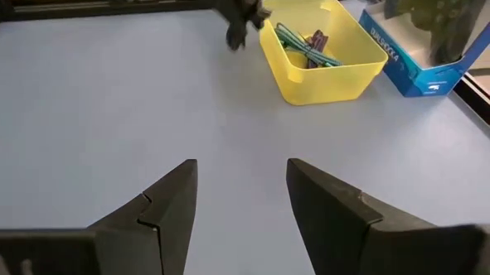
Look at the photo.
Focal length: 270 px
Would the blue box at pixel (420, 80) be on the right or left hand side of a person looking over the camera's shoulder? right
Suppose someone pokes the blue box at pixel (420, 80) so it slides right in the picture; does it go toward the centre or away from the centre of the frame? away from the centre
